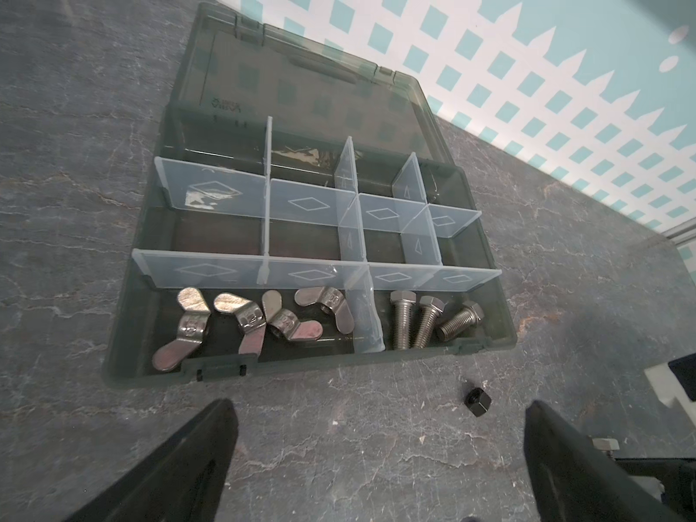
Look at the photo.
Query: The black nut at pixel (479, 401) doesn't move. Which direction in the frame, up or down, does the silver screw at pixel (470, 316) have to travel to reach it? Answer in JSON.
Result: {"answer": "down"}
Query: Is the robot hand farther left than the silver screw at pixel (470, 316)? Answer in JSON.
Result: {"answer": true}
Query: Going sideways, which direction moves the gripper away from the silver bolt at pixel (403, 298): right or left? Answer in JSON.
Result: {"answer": "left"}
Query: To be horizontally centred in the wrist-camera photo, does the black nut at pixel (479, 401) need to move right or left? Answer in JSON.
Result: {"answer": "left"}
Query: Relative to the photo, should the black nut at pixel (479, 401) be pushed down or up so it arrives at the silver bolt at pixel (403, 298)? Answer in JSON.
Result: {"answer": "up"}
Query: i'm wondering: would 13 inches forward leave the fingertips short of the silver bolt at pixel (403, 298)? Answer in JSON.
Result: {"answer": false}
